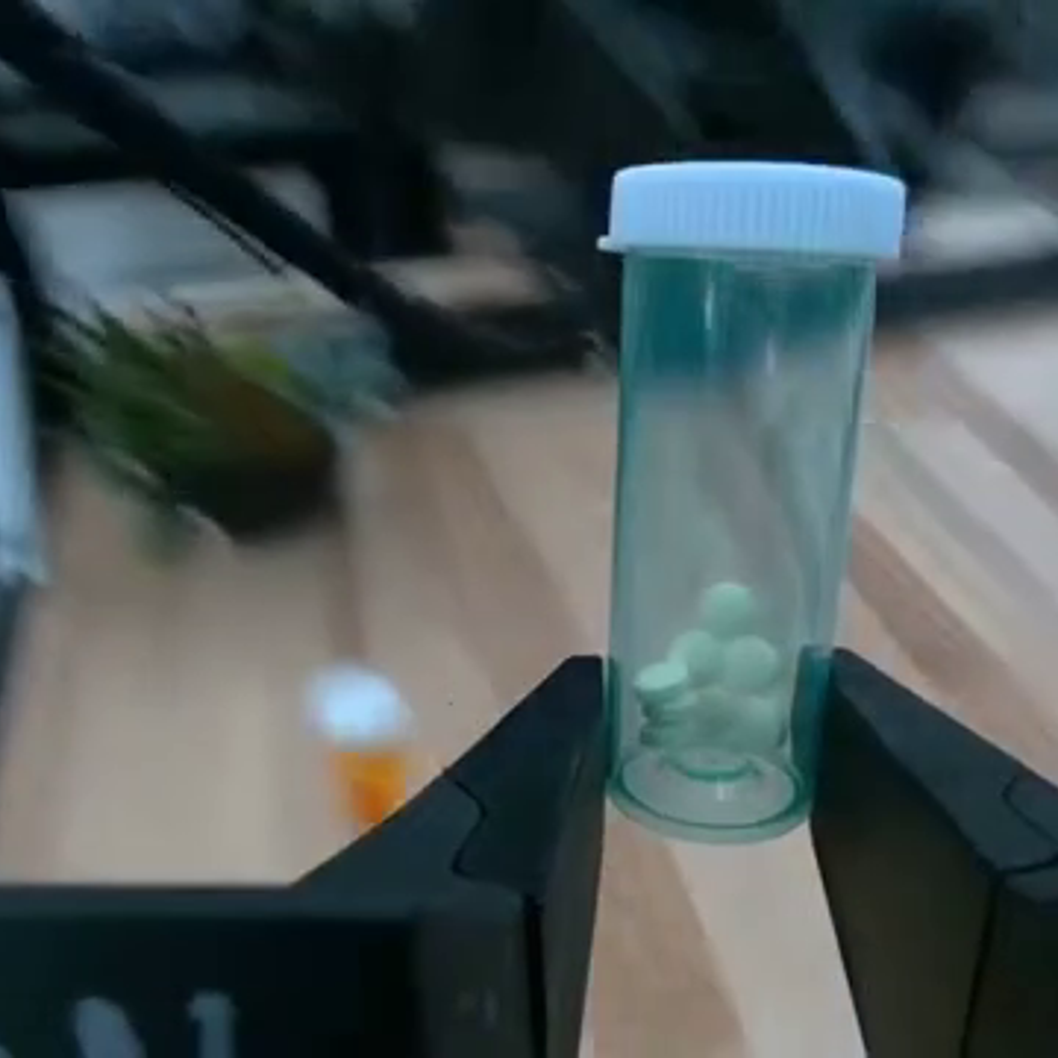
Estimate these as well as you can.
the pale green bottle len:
6 cm
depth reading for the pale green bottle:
9 cm
